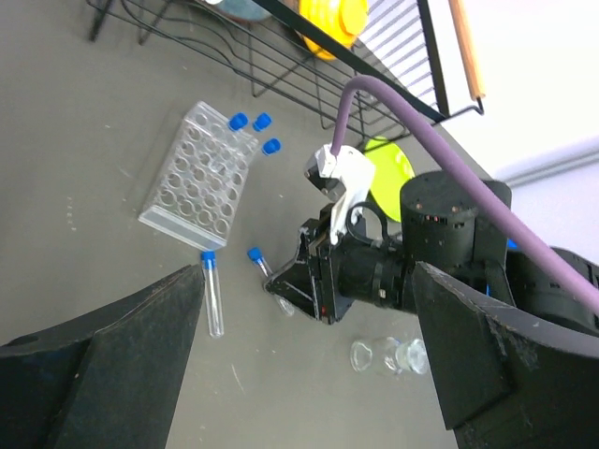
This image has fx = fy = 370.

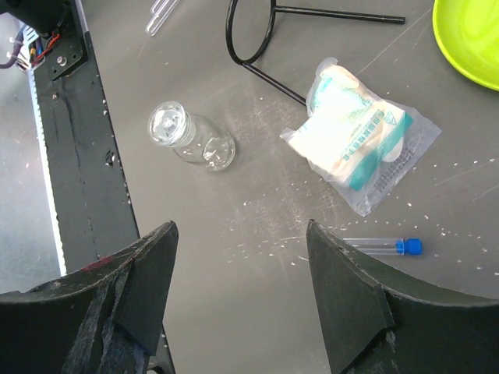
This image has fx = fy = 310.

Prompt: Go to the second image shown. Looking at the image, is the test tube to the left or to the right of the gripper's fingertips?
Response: Right.

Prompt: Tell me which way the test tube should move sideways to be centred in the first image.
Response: Right.

